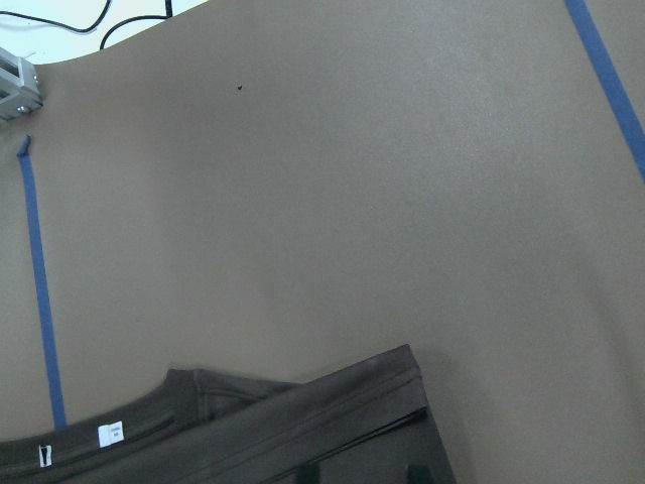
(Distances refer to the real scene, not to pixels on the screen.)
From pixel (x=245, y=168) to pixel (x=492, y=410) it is 21 cm.
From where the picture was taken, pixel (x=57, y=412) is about 32 cm away.
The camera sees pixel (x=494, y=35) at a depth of 29 cm.
